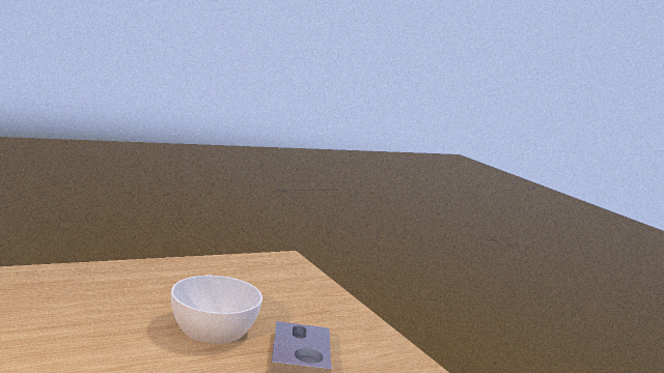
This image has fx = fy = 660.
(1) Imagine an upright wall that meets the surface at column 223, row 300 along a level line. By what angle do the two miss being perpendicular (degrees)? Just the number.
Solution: 66
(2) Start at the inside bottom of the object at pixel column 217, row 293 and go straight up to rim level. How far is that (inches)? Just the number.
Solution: 2.5
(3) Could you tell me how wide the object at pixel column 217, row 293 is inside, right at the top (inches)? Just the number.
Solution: 6.0
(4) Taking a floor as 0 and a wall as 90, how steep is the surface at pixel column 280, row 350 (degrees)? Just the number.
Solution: 0
